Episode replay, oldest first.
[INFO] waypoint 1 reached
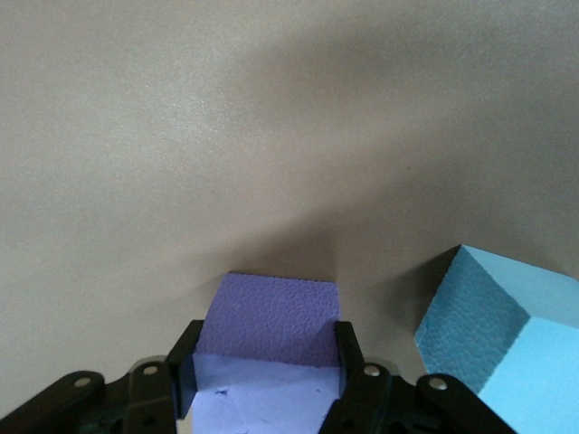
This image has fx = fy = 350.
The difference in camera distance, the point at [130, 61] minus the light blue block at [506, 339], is 1.1 inches.
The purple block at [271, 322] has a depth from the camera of 5.9 inches.
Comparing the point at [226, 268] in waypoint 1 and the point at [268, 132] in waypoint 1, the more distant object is the point at [226, 268] in waypoint 1.
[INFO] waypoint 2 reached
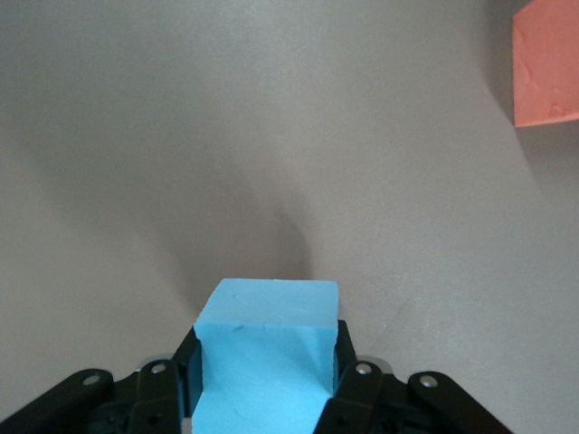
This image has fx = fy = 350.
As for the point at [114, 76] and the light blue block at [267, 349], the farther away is the point at [114, 76].
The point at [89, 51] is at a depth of 8.2 inches.
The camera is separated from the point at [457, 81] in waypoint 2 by 8.0 inches.
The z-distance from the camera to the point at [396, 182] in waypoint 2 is 8.3 inches.
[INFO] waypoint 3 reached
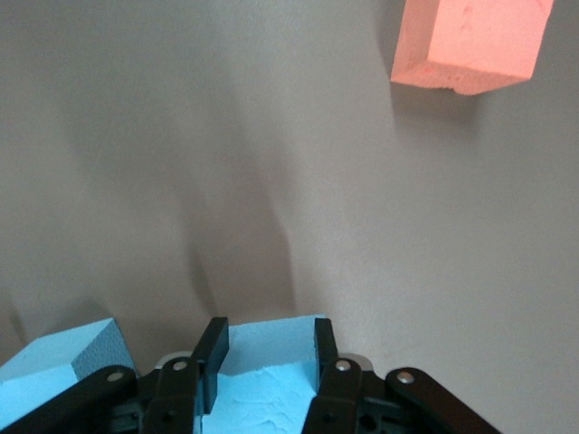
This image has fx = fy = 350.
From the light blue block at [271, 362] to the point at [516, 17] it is 8.3 inches.
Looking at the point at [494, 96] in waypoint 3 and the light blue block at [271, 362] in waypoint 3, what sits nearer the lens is the light blue block at [271, 362] in waypoint 3.
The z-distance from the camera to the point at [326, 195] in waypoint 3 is 10.0 inches.
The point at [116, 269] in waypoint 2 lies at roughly 8.8 inches from the camera.
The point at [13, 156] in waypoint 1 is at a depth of 6.7 inches.
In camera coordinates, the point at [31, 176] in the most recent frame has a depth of 9.4 inches.
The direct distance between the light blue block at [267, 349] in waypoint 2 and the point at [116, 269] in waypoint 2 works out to 5.3 inches.
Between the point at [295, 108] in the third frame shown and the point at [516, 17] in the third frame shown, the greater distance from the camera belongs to the point at [295, 108] in the third frame shown.
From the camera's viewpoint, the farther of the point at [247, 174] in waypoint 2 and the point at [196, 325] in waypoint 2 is the point at [247, 174] in waypoint 2.
